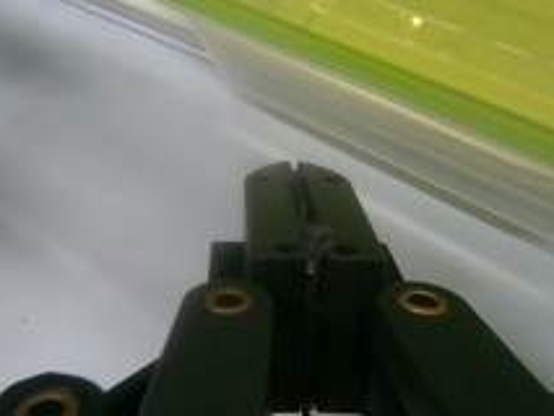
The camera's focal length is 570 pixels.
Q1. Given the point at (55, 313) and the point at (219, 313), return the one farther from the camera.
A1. The point at (55, 313).

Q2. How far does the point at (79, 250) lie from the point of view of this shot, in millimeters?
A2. 176 mm.

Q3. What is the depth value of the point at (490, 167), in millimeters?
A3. 167 mm.

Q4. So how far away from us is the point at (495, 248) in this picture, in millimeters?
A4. 163 mm.

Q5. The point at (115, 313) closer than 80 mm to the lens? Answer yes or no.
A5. No.

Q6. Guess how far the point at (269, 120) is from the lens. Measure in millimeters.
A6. 192 mm.

